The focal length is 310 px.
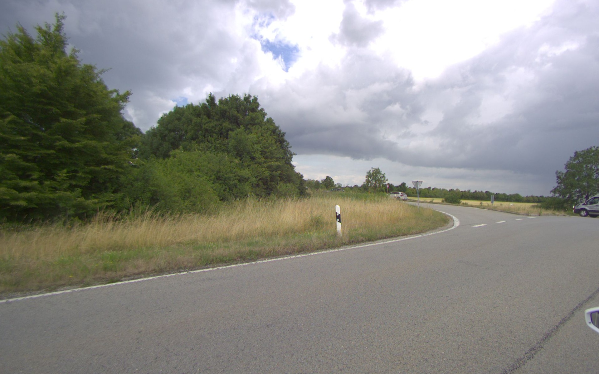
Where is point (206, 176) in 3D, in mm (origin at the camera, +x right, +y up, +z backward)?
(-5810, 732, -18730)

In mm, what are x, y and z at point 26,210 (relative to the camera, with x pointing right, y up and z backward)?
(-8945, -669, -9967)

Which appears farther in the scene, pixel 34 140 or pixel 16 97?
pixel 34 140

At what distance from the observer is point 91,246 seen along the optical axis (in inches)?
265

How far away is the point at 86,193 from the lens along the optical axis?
37.1ft

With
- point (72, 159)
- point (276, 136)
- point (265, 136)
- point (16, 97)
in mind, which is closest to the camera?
point (16, 97)

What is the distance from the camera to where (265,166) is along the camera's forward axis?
79.3ft

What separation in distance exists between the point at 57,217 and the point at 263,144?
683 inches

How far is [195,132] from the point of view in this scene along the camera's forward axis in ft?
94.4

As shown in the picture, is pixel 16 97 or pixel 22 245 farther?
pixel 16 97

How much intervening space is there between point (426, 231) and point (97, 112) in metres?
12.1

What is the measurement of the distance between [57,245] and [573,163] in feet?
178

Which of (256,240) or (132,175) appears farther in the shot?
(132,175)

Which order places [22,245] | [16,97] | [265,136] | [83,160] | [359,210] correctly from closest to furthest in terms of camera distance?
1. [22,245]
2. [16,97]
3. [83,160]
4. [359,210]
5. [265,136]

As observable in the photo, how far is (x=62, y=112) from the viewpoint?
10565 millimetres

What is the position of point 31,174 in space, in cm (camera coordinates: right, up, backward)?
(-827, 44, -941)

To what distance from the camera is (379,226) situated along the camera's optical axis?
1117 cm

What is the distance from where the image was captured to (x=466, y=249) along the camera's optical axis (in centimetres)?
788

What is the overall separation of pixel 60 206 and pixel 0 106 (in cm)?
353

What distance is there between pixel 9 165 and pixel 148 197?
419cm

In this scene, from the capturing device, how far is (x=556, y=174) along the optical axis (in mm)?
42531

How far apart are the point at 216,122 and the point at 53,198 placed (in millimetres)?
19345

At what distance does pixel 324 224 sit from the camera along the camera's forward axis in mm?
11891
